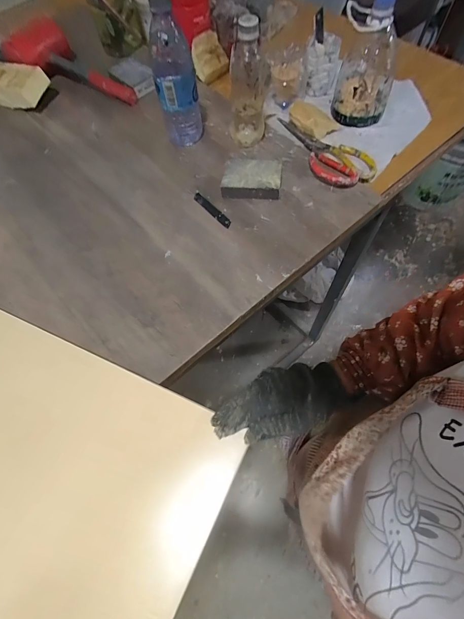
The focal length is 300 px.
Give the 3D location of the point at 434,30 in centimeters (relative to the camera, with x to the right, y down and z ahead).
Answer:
(100.4, -135.9, 164.0)

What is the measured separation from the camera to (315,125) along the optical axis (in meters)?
0.59

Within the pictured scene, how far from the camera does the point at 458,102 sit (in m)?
0.64

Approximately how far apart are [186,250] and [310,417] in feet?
1.05

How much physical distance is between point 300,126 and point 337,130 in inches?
2.93

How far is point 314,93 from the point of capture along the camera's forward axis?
26.40 inches

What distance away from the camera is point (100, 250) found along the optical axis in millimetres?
500

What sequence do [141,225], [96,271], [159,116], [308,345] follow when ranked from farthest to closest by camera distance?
[308,345] > [159,116] > [141,225] > [96,271]

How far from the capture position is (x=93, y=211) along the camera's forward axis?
1.789 ft

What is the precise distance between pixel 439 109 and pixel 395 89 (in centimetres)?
9.8

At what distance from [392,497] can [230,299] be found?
313 mm

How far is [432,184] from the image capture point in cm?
143.7

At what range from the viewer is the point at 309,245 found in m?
0.48

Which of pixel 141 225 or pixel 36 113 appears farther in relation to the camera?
pixel 36 113

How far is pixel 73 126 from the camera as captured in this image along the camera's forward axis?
0.66m

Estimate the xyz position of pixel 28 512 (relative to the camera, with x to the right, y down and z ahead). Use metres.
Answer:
(-0.419, 0.421, 0.567)

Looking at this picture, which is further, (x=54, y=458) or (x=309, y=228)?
(x=54, y=458)

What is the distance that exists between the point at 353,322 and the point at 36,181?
1.21 meters

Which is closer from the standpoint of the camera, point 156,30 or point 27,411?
point 156,30

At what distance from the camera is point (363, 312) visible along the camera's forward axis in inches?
54.03

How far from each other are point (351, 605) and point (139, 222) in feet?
1.80

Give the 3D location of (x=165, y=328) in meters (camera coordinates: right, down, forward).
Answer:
(-0.096, 0.031, 0.428)

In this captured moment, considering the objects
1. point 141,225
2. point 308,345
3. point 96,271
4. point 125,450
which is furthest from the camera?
point 308,345
